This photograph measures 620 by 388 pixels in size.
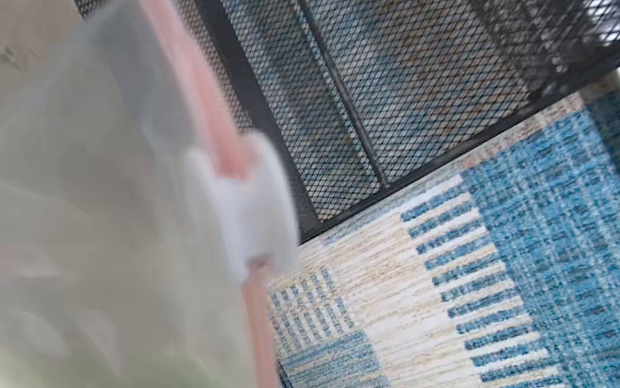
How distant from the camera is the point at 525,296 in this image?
38.4 centimetres

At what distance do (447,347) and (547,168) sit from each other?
0.165m

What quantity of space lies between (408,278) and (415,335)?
52 millimetres

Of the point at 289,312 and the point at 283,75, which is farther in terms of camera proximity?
the point at 289,312

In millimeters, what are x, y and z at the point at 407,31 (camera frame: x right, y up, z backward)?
(76, 118, -397)

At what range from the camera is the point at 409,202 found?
42.2 cm

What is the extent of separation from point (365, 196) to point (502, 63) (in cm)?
14.2

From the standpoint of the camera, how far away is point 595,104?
0.344 meters

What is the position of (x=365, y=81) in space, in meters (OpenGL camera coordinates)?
(0.046, 0.087, -0.419)

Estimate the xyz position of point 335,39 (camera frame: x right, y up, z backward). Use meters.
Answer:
(0.020, 0.122, -0.427)

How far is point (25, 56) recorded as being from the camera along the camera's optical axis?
42.2 cm

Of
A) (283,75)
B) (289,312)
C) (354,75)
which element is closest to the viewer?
(354,75)

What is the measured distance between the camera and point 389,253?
1.433 feet

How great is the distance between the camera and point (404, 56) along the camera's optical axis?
40.2cm

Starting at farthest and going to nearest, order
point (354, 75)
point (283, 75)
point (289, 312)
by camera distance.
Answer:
1. point (289, 312)
2. point (283, 75)
3. point (354, 75)

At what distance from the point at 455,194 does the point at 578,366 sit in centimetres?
15.9

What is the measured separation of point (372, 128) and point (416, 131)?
0.038 meters

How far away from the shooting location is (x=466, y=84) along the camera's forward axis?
376mm

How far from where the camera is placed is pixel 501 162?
1.250 feet

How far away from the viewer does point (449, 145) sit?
0.390 metres

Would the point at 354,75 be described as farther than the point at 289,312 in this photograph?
No
